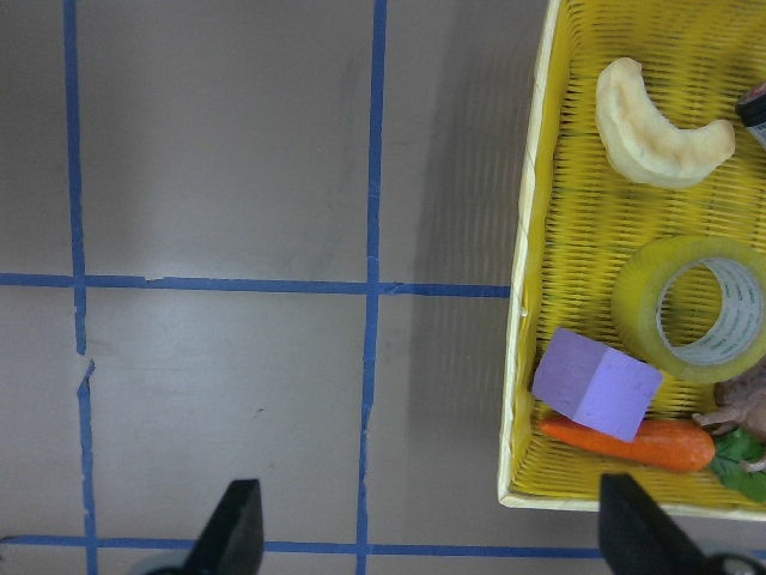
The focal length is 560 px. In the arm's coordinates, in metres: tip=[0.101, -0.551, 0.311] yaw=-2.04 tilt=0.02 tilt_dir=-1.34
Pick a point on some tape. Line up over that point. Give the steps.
Tape: pixel (733, 346)
Spot straight below the gripper: (395, 323)
Error right in the image ~ 0.267 m
Error up in the image ~ -0.018 m
Image right, in the arm's axes = (cos(yaw), sin(yaw)) = (cos(-2.04), sin(-2.04)) = (-0.452, -0.892)
Image up, in the arm's axes = (-sin(yaw), cos(yaw)) = (0.892, -0.452)
Move = error right * image right + error up * image up = 0.267 * (-0.452, -0.892) + (-0.018) * (0.892, -0.452) = (-0.137, -0.230) m
Goal = tip + move = (0.101, -0.551) + (-0.137, -0.230) = (-0.036, -0.781) m
Length of the move = sqrt((-0.137)**2 + (-0.230)**2) = 0.268 m
Lined up to begin with (within 0.02 m)? 0.268 >= 0.02, so no
